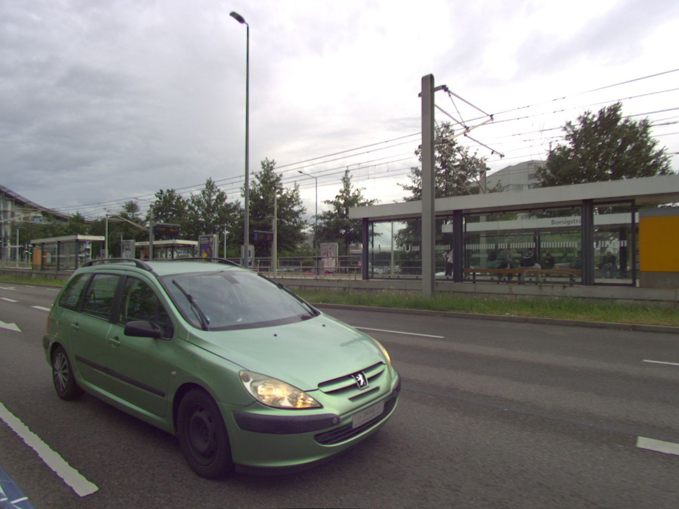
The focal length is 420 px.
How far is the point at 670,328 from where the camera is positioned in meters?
8.50

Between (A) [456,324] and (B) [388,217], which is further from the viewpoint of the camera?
(B) [388,217]

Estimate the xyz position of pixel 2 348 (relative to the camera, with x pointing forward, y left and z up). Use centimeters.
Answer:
(755, 623, -169)

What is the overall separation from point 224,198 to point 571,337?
181ft

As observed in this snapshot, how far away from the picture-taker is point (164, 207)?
64.7m

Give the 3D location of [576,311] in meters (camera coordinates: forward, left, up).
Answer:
(10.34, -5.61, -1.31)

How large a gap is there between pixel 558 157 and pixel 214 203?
43334 mm

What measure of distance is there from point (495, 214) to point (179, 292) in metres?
10.6

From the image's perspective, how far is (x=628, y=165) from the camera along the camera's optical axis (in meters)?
29.2

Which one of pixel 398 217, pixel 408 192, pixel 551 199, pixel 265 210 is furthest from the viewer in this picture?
pixel 265 210

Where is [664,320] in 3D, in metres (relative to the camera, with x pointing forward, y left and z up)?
(8.87, -6.55, -1.30)

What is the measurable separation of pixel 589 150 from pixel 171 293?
32.3 meters

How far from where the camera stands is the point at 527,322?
9.98 meters

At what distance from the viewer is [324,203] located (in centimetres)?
4706

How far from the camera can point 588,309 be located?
1041 centimetres

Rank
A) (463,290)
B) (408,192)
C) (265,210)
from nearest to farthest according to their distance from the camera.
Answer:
(463,290) → (408,192) → (265,210)

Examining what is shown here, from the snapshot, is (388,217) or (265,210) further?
(265,210)

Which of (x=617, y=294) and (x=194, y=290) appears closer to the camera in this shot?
(x=194, y=290)

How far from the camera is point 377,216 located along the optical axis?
1540 cm

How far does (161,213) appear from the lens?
63.6 m

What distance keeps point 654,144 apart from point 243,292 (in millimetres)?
35124

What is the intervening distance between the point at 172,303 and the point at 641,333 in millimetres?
8566

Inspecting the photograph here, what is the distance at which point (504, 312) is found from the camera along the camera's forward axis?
1066 cm
